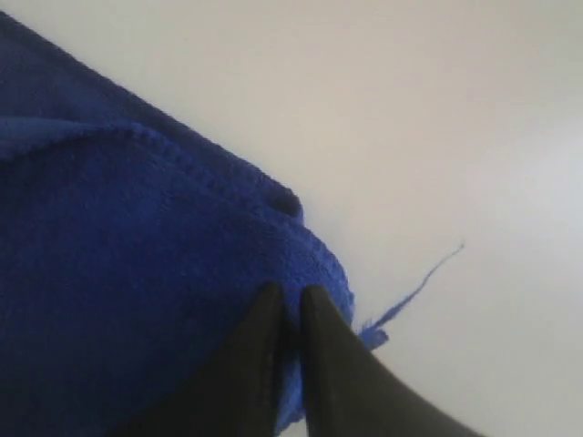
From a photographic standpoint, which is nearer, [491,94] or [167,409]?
[167,409]

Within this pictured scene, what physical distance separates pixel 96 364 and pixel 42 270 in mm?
32

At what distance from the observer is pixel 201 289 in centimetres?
13.8

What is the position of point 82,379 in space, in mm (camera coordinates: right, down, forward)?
(-61, 53, 132)

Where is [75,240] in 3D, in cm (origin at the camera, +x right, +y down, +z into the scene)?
(-6.6, 1.3, 13.9)

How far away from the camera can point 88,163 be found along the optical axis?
14.3 cm

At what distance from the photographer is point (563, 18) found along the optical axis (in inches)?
7.37

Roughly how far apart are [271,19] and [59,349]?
0.130 meters

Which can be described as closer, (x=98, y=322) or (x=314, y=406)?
(x=314, y=406)

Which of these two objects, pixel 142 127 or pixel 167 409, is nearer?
pixel 167 409

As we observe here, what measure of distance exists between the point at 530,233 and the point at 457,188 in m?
0.033

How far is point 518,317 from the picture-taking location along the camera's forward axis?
0.168 metres

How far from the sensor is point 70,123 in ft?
0.469

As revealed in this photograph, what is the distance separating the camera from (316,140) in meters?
0.164

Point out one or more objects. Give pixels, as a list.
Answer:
- loose blue thread (392, 312)

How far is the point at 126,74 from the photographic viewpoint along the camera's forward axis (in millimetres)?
156

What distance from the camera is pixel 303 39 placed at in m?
0.168

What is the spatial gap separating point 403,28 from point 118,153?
0.378ft
